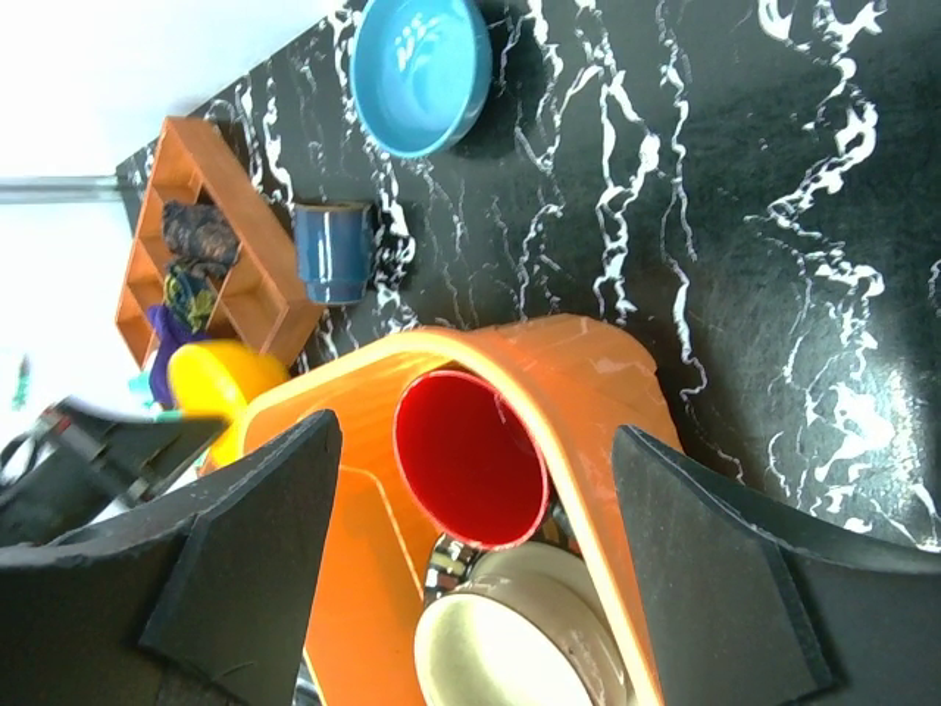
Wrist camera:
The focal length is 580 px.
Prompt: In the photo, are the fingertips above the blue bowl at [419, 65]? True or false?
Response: false

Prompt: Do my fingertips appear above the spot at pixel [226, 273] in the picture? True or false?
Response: false

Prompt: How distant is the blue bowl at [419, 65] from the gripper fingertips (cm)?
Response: approx. 36.3 cm

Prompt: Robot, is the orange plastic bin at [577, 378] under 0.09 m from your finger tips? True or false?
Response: false

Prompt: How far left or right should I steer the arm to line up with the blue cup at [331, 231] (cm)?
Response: 11.3 cm to the left

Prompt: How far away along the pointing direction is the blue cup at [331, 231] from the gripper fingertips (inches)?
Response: approx. 11.6 in

